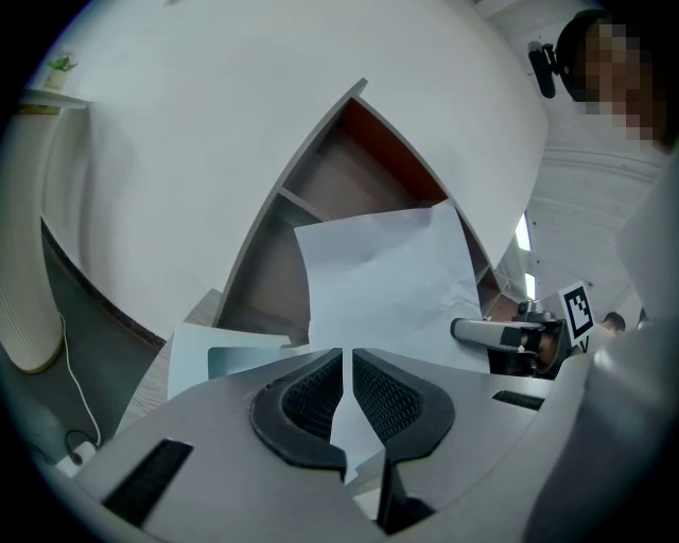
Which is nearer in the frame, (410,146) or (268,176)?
(410,146)

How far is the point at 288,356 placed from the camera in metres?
0.376

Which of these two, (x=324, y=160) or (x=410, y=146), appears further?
(x=324, y=160)

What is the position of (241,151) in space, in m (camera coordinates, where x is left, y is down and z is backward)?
(0.239, -0.288, -0.290)

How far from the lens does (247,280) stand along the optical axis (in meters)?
0.407

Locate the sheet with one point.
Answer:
[387, 281]

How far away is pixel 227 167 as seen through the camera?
0.296 metres

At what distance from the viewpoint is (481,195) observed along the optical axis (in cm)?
47.8

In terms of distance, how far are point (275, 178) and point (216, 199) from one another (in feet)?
0.519

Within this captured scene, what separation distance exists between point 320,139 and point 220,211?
29.6cm

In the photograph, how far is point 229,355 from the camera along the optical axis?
249 millimetres

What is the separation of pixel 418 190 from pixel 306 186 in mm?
291

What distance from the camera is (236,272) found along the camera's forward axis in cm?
26.7

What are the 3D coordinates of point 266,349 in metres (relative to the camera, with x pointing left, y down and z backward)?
(0.171, 0.177, -0.325)

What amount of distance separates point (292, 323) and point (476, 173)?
0.862 metres

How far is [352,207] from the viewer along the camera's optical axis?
401mm

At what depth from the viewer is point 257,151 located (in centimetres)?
30.0

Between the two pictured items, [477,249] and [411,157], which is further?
[477,249]
